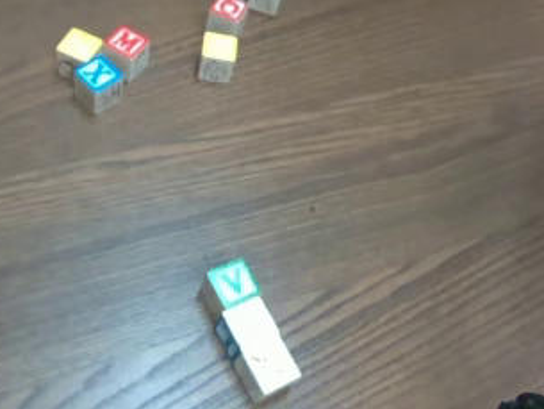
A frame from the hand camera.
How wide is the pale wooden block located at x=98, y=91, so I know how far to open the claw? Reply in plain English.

The width of the pale wooden block located at x=98, y=91 is 0.044 m.

